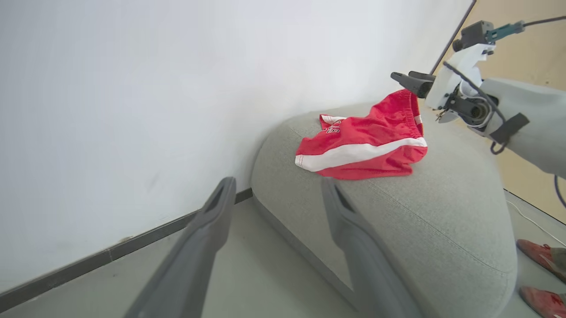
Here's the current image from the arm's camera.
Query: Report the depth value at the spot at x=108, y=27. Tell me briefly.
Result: Approximately 25.1 centimetres.
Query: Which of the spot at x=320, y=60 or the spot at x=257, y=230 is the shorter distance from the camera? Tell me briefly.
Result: The spot at x=320, y=60 is the nearer one.
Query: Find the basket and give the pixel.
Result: I can't see the basket here.
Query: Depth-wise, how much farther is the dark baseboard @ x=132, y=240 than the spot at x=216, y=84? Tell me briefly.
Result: Looks like 7.9 centimetres.
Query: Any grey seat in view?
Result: yes
